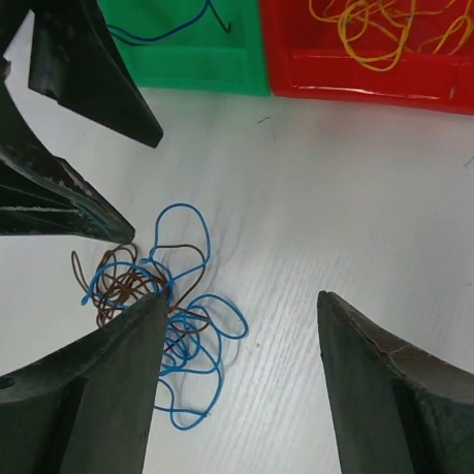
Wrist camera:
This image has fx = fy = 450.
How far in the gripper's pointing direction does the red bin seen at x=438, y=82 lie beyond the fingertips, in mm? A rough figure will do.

127 millimeters ahead.

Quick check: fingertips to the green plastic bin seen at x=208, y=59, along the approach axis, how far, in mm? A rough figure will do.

Approx. 191 millimeters.

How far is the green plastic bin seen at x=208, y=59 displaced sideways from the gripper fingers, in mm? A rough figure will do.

Best guess: 21 millimeters to the left.

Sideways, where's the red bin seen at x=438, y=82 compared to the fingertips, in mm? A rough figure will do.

101 millimeters to the right, approximately.

